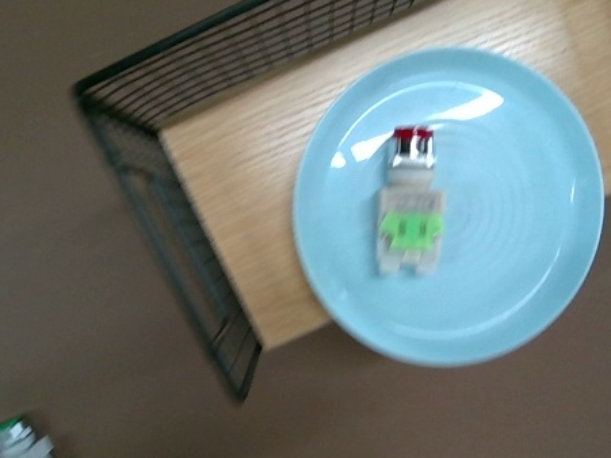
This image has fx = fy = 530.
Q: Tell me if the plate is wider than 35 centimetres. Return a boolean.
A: false
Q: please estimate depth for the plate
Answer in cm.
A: 30.3
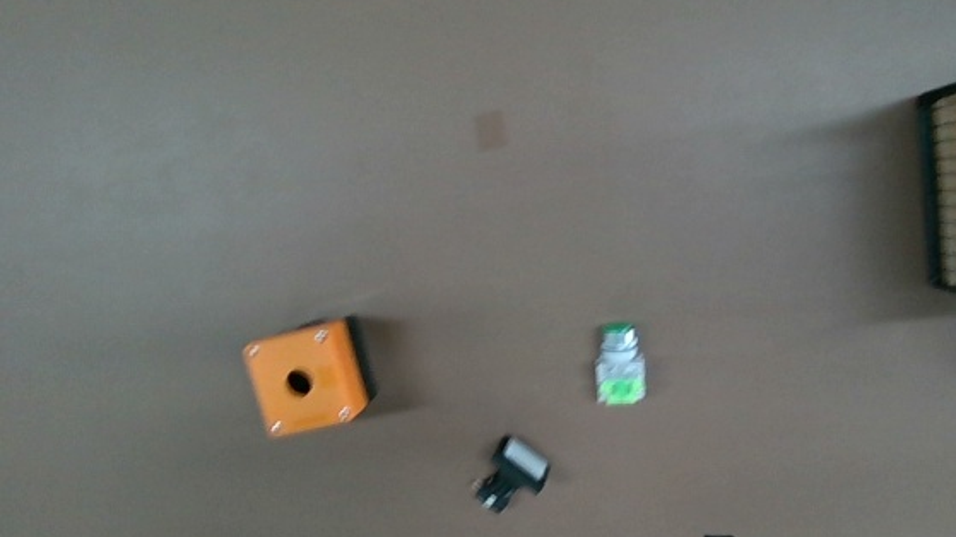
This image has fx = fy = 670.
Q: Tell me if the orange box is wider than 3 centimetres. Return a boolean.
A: true
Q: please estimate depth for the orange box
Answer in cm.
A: 52.4
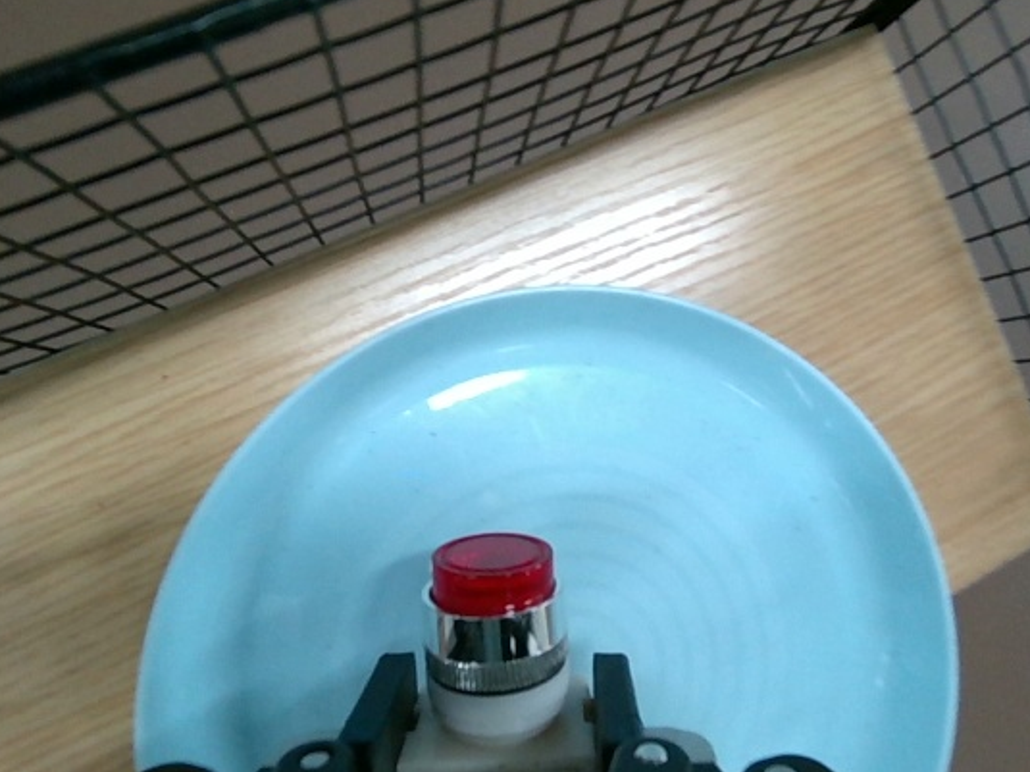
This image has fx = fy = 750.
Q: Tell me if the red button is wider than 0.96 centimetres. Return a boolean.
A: true
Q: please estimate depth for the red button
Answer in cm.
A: 13.3
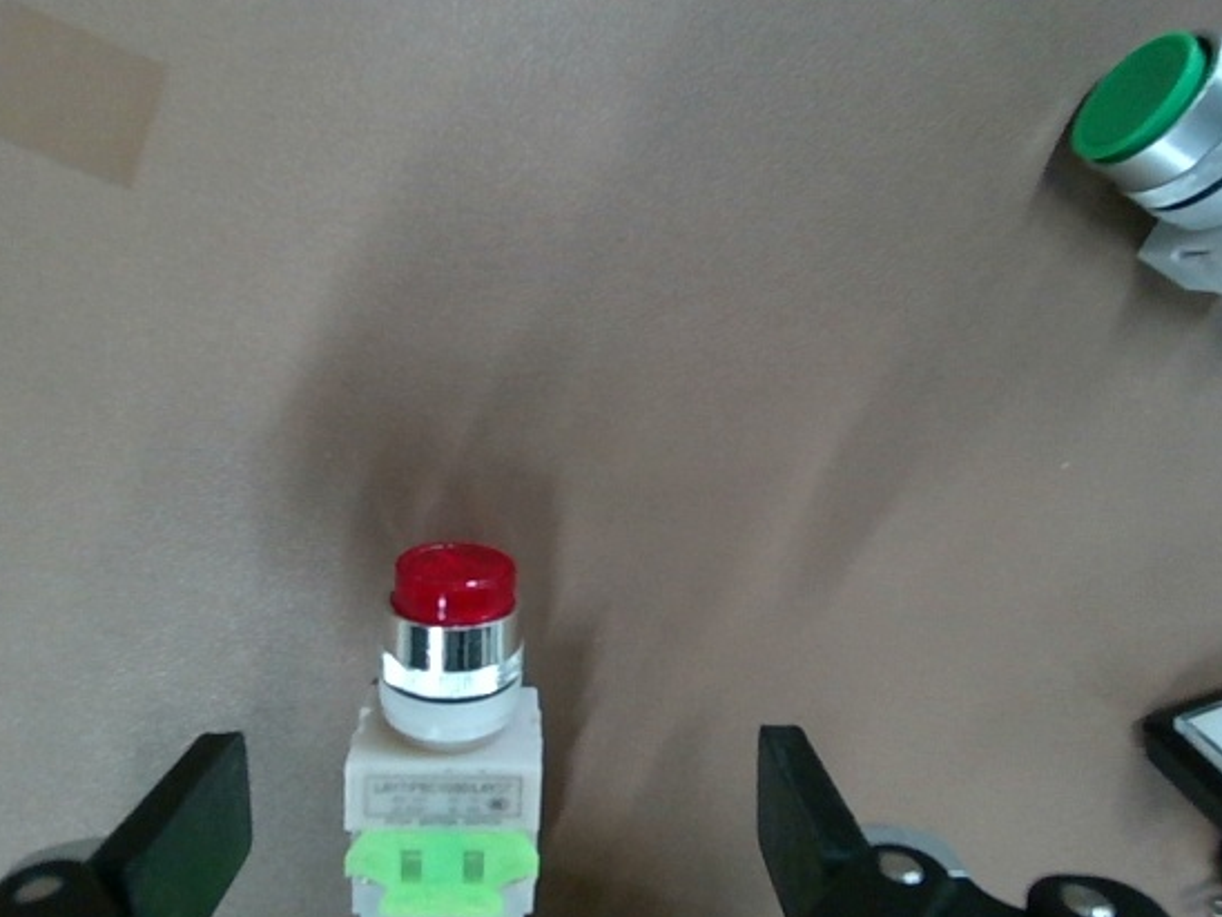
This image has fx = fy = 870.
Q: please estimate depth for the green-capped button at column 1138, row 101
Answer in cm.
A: 15.3
